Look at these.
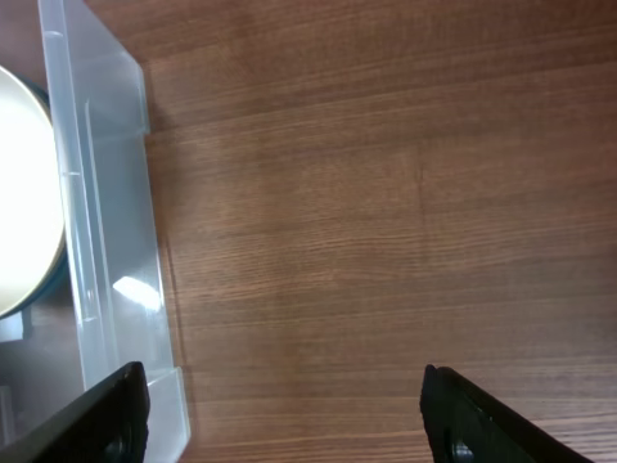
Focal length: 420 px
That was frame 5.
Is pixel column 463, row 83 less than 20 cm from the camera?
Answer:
no
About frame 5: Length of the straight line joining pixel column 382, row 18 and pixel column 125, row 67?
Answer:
21.0 cm
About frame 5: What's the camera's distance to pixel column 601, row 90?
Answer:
31.7 cm
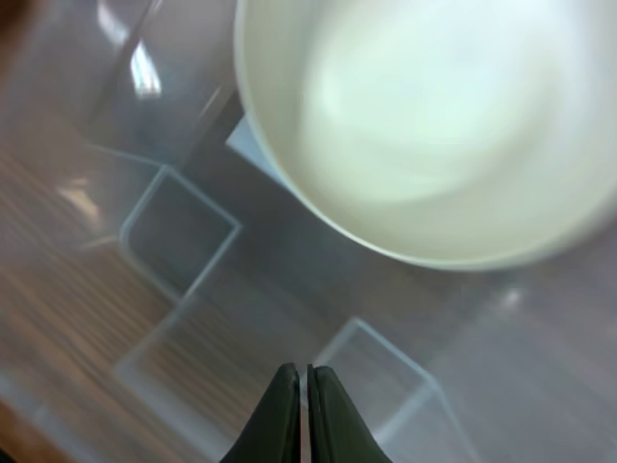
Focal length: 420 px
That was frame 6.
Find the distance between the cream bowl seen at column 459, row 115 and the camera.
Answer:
24.1 cm
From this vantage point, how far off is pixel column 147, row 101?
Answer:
29.4 cm
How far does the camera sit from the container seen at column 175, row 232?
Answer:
30.3 cm
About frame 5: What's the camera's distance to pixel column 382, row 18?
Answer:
33.7 cm
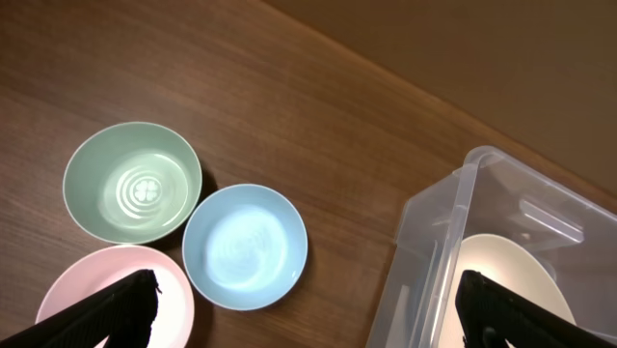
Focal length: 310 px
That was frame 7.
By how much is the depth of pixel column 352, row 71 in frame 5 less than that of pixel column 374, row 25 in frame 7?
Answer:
7.6 cm
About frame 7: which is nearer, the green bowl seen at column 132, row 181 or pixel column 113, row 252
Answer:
pixel column 113, row 252
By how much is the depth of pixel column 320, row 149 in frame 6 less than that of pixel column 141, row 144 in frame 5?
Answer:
9.7 cm
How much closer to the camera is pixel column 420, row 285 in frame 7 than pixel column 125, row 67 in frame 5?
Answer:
4.7 cm
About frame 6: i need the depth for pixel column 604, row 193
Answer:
19.6 cm
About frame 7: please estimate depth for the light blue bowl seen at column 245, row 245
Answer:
34.7 cm
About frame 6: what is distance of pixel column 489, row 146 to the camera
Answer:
23.6 cm
